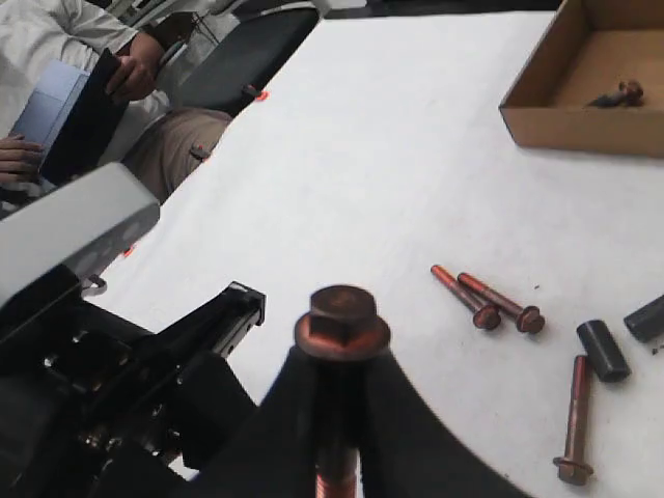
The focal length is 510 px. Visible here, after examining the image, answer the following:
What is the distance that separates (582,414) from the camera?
0.29 metres

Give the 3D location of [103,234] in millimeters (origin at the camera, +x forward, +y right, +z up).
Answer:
(167, -77, -3)

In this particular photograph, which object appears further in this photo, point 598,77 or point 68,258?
point 598,77

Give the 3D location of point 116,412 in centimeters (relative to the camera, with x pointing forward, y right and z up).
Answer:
(18.0, -7.8, -6.5)

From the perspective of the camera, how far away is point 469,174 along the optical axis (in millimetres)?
464

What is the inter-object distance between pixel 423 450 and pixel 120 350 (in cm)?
14.8

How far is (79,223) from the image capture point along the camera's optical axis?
166 millimetres

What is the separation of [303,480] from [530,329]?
1.007 ft

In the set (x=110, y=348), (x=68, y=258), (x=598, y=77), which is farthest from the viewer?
(x=598, y=77)

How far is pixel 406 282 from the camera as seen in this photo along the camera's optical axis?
0.43 metres

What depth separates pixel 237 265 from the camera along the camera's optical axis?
0.56 metres

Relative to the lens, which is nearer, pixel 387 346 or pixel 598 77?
pixel 387 346

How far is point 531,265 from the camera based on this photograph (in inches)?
14.90

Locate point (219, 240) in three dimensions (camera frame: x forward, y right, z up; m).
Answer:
(0.602, -0.141, -0.016)

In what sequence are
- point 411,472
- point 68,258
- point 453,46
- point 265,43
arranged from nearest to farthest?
point 411,472
point 68,258
point 453,46
point 265,43

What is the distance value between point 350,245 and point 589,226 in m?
0.21

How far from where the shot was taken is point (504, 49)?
0.55 meters

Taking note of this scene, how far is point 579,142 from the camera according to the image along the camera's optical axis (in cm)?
40.7

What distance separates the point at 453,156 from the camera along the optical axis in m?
0.49

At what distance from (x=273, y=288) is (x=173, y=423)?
0.32 m

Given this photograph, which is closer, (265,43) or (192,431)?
(192,431)

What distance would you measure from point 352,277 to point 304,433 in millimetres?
386

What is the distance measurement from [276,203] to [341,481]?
0.49 meters
